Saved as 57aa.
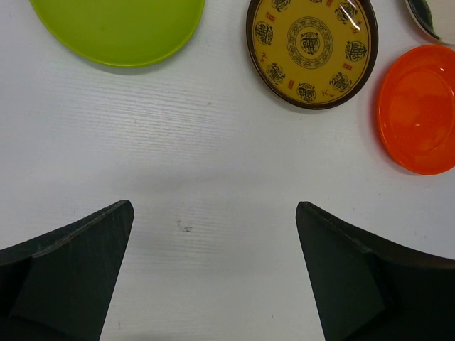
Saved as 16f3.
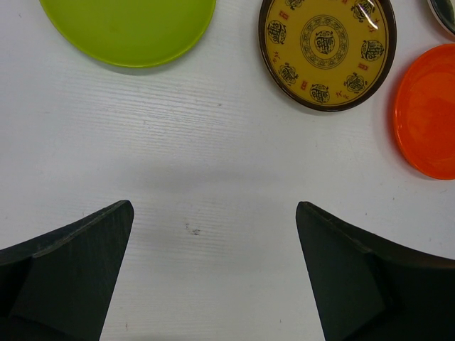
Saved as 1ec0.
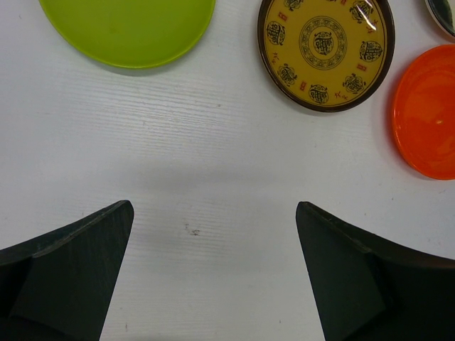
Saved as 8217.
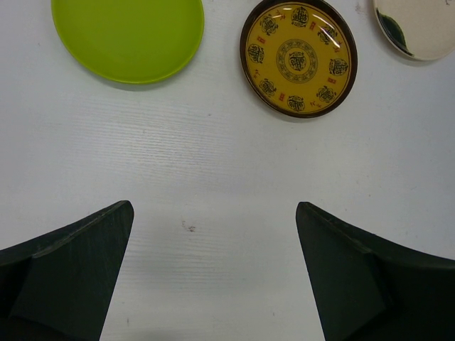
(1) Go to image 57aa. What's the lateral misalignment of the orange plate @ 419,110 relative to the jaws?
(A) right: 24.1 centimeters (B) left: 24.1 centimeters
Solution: (A)
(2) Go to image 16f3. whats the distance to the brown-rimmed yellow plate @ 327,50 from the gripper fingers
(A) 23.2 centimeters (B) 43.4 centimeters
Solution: (A)
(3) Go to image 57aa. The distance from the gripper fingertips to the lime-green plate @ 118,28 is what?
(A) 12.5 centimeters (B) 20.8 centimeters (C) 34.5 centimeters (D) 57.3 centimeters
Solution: (B)
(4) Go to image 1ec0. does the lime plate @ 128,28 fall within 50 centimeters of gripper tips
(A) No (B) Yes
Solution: (B)
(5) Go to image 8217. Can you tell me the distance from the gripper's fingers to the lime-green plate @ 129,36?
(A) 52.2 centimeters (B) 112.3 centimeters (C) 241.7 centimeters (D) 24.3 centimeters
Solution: (D)
